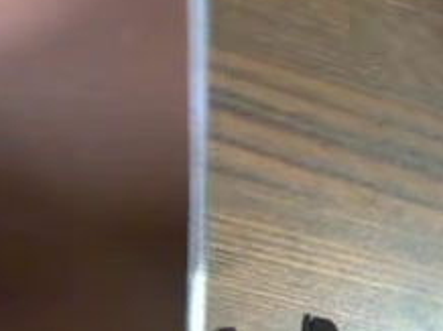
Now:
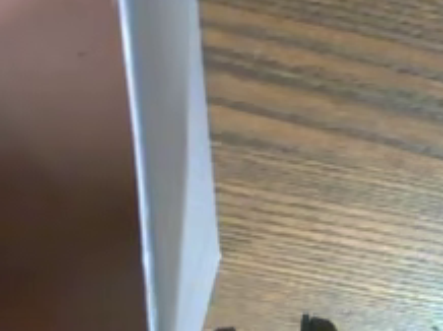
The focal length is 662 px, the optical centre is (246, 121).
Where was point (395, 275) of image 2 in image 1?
[362, 302]
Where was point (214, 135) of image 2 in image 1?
[211, 167]
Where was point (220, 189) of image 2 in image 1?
[210, 217]
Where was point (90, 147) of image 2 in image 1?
[94, 170]
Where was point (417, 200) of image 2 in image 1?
[386, 236]
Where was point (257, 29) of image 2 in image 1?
[256, 75]
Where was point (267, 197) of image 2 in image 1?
[253, 226]
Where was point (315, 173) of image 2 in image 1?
[298, 207]
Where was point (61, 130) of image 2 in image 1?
[69, 153]
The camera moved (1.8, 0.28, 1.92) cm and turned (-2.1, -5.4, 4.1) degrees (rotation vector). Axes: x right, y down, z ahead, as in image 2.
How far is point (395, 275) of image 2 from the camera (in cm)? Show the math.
In image 1: (362, 302)
Lens distortion: small
Corrected for the turn = (362, 302) rotated by (2.1, 5.4, -4.1) degrees = (438, 269)
Shift in x = 438 − 395 = 43 px
Pixels from centre = 438 − 246 = 192 px
Depth = (focal length × move right − pixels from centre × move ahead) / shift = (662 × 1.8 − 192 × 1.92) / 43 = (1191.6 − 368.64) / 43 = 822.96 / 43 = 19.1 cm
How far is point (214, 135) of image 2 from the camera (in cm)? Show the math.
In image 1: (211, 167)
Lens distortion: small
Corrected for the turn = (211, 167) rotated by (2.1, 5.4, -4.1) degrees = (276, 143)
Shift in x = 276 − 214 = 62 px
Pixels from centre = 276 − 246 = 30 px
Depth = (focal length × move right − pixels from centre × move ahead) / shift = (662 × 1.8 − 30 × 1.92) / 62 = (1191.6 − 57.6) / 62 = 1134 / 62 = 18.3 cm
